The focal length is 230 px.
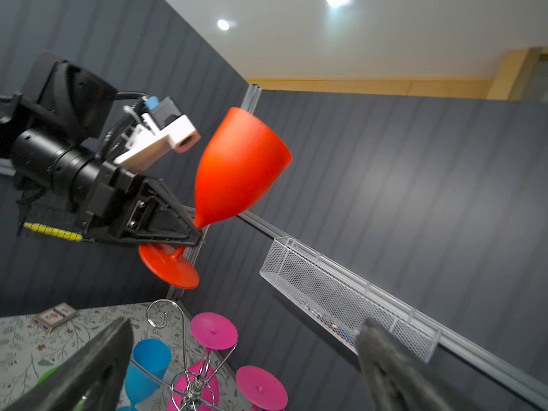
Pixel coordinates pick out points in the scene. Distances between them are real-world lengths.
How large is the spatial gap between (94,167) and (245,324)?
29.29 inches

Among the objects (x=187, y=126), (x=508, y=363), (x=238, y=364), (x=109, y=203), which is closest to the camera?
(x=109, y=203)

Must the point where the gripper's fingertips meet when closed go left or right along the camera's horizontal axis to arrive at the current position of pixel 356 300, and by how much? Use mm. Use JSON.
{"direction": "right", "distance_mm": 190}

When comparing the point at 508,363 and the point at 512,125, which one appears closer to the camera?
the point at 508,363

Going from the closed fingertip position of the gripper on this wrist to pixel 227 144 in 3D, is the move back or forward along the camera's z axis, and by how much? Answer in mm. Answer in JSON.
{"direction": "forward", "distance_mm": 116}

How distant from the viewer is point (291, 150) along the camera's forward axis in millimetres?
842

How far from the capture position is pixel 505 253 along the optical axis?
515 mm

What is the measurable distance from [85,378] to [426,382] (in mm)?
96

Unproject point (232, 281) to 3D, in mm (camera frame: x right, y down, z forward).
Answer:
(-165, 272, 881)

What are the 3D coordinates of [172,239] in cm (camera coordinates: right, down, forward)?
(-10.5, 3.3, 22.6)

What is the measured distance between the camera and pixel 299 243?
74.4 cm

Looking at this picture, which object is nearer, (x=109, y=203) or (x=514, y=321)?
(x=109, y=203)

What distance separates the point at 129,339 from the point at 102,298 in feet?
3.06

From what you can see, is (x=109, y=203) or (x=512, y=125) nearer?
(x=109, y=203)

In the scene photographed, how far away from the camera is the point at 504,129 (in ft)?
1.79

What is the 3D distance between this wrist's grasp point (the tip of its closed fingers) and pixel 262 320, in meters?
0.76

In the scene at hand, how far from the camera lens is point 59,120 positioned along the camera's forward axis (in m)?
0.20

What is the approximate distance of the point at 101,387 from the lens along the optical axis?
6.8 cm

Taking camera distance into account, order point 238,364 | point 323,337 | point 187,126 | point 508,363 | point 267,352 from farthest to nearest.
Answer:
point 238,364 > point 267,352 > point 323,337 > point 508,363 > point 187,126

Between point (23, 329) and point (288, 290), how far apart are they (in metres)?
0.70

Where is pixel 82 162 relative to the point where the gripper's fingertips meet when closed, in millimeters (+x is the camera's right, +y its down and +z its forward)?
(-180, -89, 115)

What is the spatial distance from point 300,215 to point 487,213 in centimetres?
42.9

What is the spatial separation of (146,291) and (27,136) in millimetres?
864

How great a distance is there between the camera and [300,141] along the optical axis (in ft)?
2.71

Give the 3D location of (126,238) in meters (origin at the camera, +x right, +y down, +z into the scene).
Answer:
(-0.141, 0.030, 0.204)

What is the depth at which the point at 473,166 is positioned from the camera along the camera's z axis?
56.2 cm

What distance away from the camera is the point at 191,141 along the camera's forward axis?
0.826 feet
